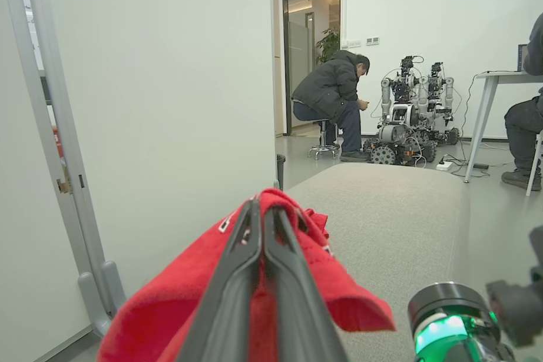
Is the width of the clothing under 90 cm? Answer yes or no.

Yes.

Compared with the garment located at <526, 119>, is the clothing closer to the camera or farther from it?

Farther.

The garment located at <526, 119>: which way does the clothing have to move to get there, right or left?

Right.

